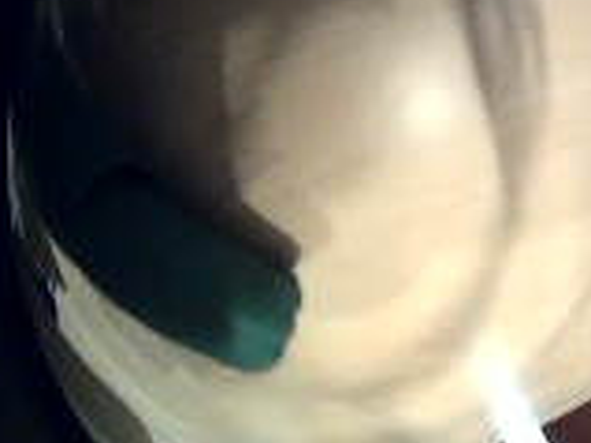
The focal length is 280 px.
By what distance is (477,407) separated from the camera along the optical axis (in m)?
0.13

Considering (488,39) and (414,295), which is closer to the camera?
(488,39)

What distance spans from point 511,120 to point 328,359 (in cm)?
10.0

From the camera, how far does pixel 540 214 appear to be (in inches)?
2.18

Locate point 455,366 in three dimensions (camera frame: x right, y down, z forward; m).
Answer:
(0.055, 0.064, 0.104)

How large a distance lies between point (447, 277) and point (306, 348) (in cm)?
5.6

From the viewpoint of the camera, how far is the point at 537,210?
5.5cm

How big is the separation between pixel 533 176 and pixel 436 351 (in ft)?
0.25

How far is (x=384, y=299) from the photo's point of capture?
8.3 centimetres

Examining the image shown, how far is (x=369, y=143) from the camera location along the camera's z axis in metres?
0.06

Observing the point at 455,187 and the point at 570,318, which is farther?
the point at 570,318

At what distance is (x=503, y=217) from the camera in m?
0.06

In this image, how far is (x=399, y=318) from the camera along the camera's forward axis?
0.09m

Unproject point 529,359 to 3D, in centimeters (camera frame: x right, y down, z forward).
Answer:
(9.5, 7.5, 10.0)

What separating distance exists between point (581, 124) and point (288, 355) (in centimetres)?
12.1

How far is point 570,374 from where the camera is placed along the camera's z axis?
0.376 feet

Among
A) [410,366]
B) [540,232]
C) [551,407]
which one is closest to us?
[540,232]

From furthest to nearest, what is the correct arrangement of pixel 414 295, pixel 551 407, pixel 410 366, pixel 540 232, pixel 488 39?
1. pixel 551 407
2. pixel 410 366
3. pixel 414 295
4. pixel 540 232
5. pixel 488 39

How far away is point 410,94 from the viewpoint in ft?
0.16

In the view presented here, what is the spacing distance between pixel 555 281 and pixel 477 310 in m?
0.03

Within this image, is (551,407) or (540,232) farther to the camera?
(551,407)

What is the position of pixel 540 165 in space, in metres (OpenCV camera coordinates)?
(0.055, -0.012, 0.048)

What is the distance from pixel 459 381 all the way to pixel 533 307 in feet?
0.18
